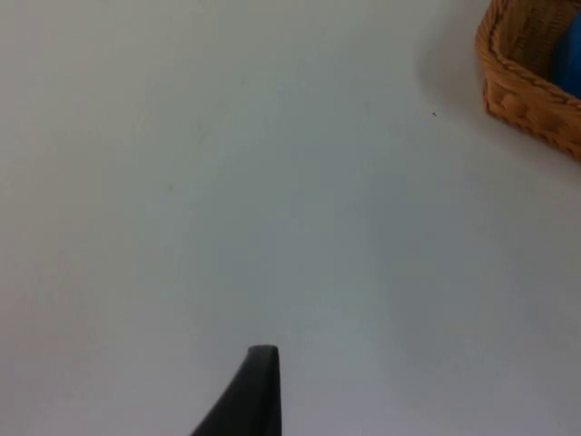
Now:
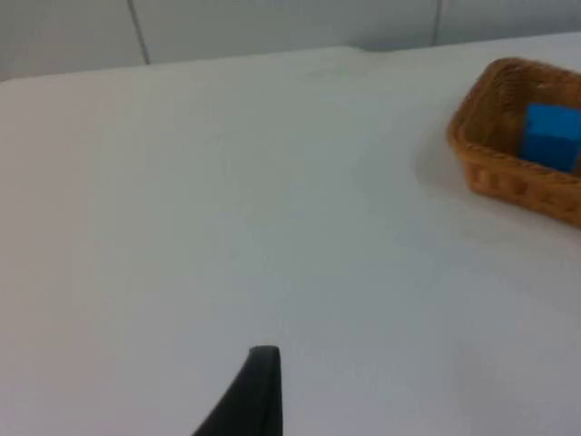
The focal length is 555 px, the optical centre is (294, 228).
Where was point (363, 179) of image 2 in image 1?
[354, 80]
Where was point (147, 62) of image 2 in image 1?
out of view
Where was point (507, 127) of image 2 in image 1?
[541, 22]
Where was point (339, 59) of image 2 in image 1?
out of view
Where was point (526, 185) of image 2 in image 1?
[563, 124]
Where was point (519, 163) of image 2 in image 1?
[565, 99]
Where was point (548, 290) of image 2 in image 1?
[562, 261]
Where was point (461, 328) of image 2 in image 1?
[457, 306]
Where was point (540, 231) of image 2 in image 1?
[562, 178]
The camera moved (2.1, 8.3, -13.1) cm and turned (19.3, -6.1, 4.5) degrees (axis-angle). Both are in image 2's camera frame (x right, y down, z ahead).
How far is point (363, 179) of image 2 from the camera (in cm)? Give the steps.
In image 1: (354, 80)
Lens distortion: small
Without the rotation = (354, 80) rotated by (-19.3, 6.1, -4.5) degrees = (408, 263)
Disparity in y = 263 - 179 = 84 px
Pixels from centre = 263 - 228 = 35 px
Depth = (focal length · move down - pixels from centre · move ahead) / disparity = (555 · 8.3 - 35 · (-13.1)) / 84 = (4606.5 - (-458.5)) / 84 = 5065 / 84 = 60.3 cm
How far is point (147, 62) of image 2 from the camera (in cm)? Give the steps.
In image 1: out of view, so can't triangulate
Depth by eye ≈ 76.7 cm
